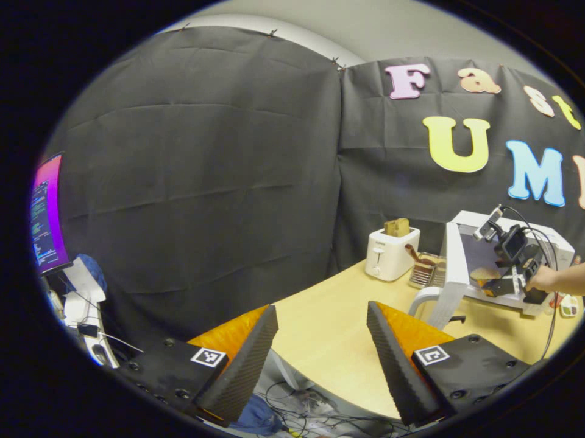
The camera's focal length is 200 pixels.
farther item, the white toaster seen at (391, 252) vs the light wooden table seen at (327, 329) ... the white toaster
camera range to the spot at pixel (286, 196) ... 87.6 centimetres
measured depth of the spot at pixel (231, 156) ... 70.7 centimetres
the spot at pixel (289, 79) observed depth ... 75.5 centimetres
straight-line distance the spot at pixel (436, 104) to the light wooden table seen at (327, 329) ... 124.1 centimetres
farther from viewpoint the spot at pixel (355, 208) vs the spot at pixel (329, 352) ... the spot at pixel (355, 208)
